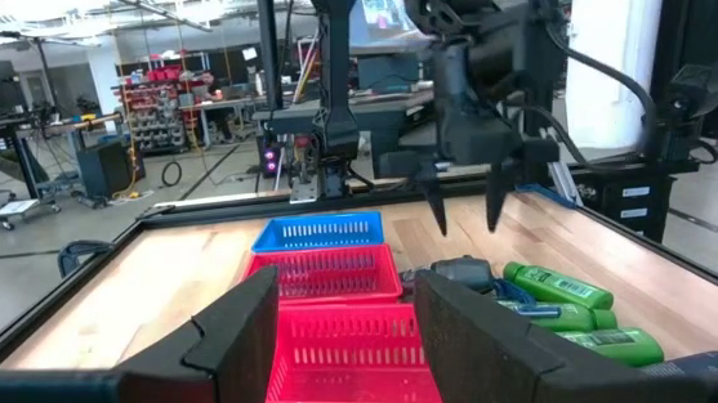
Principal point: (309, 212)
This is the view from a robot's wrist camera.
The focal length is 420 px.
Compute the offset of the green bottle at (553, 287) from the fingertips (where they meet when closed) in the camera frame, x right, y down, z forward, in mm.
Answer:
232, 56, 302
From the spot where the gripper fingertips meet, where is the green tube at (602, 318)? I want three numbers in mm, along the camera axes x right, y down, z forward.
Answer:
255, 77, 264
